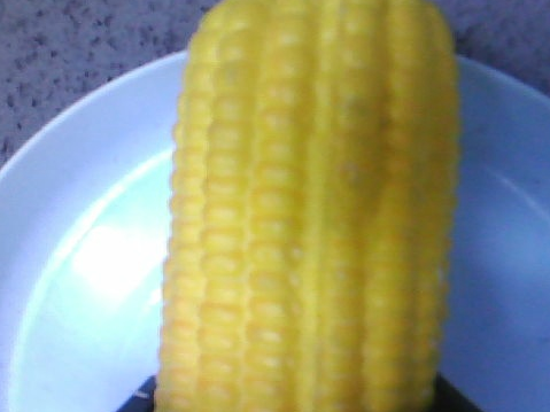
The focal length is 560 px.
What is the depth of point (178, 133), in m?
0.097
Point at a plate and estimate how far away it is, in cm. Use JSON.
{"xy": [38, 331], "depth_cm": 14.3}
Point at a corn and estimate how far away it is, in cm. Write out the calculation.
Position in the image: (316, 130)
Endpoints: (167, 261), (444, 282)
Span in pixels = √((444 - 167)² + (282 - 261)²) = 278 px
Physical span ≈ 4.6 cm
Depth = focal length · physical span / span in pixels = 560 · 4.6 / 278 = 9.3 cm
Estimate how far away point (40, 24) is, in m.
0.146
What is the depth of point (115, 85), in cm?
12.3
